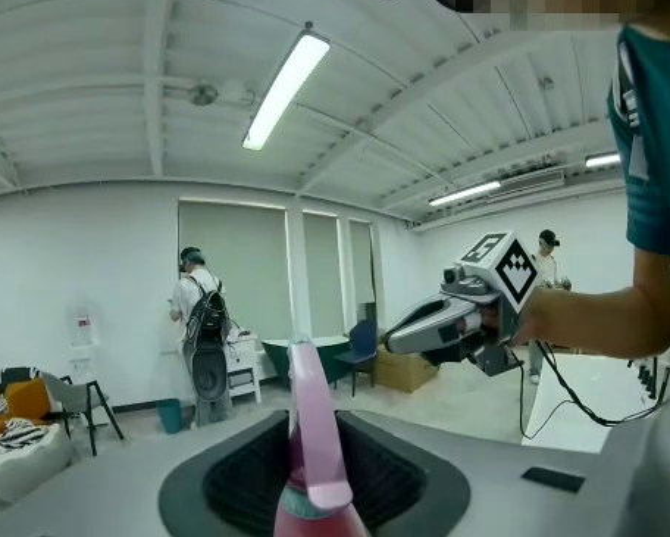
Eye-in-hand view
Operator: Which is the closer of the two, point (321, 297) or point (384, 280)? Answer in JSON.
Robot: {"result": "point (321, 297)"}
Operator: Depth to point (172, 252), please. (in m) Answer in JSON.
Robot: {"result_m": 2.48}
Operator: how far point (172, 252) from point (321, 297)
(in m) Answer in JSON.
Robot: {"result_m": 2.42}
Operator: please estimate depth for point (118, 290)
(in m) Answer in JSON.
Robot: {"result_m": 1.98}
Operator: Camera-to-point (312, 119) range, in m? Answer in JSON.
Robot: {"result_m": 2.23}
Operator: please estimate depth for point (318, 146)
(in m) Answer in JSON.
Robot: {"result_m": 2.71}
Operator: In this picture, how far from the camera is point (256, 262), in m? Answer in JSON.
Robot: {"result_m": 3.23}
